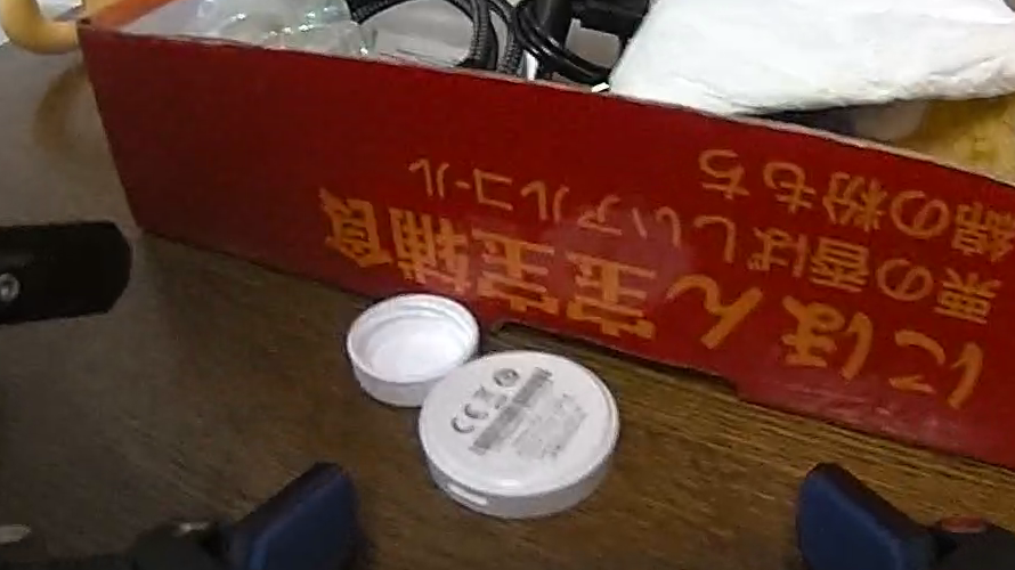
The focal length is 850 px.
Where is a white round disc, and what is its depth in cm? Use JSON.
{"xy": [519, 434], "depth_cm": 16.7}
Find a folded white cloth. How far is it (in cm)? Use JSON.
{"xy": [830, 39], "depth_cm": 19.3}
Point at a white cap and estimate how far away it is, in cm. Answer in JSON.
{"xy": [414, 349], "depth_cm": 18.8}
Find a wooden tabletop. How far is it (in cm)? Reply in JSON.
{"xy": [9, 426], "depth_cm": 17.5}
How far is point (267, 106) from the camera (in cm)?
18.4
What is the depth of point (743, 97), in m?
0.187
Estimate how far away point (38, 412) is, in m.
0.180
